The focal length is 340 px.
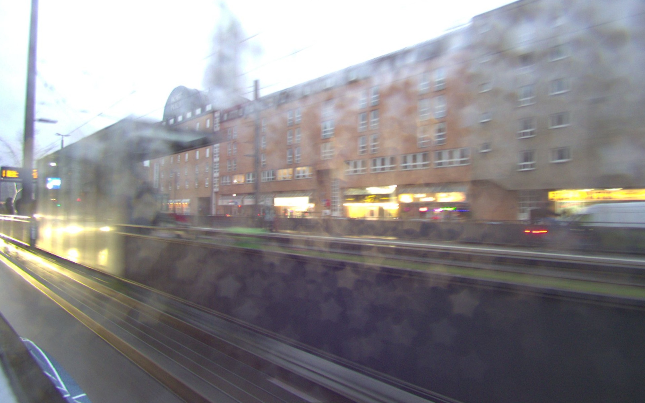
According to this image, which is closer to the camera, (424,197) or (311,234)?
(311,234)

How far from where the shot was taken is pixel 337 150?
140 feet

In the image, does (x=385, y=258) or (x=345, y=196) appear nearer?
(x=385, y=258)

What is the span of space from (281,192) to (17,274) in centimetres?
4225

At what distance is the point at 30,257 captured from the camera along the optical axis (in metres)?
9.18

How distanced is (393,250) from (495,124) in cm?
2392

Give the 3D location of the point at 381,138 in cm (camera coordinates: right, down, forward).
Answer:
(741, -697, 3857)

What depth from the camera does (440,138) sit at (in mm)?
36036

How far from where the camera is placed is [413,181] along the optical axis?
35684 mm

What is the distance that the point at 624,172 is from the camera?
24.3 m

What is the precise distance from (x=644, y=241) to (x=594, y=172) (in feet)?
65.5

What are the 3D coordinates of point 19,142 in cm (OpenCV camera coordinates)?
(-1373, -260, 1543)

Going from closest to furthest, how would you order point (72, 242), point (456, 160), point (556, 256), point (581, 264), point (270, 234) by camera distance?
1. point (72, 242)
2. point (581, 264)
3. point (556, 256)
4. point (270, 234)
5. point (456, 160)

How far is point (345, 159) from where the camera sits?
4187 cm

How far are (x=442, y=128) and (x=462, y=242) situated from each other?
84.7ft

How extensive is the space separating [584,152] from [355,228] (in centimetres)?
2144

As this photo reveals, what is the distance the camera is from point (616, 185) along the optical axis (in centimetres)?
2451

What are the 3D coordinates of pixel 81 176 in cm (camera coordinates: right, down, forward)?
(-493, -49, 701)

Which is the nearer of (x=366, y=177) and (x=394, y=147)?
(x=394, y=147)

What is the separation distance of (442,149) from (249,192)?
105 feet

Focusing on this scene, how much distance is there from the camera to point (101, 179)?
6685mm

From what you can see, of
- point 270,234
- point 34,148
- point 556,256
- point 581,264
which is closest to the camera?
point 581,264

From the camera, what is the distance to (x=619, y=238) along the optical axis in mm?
9806
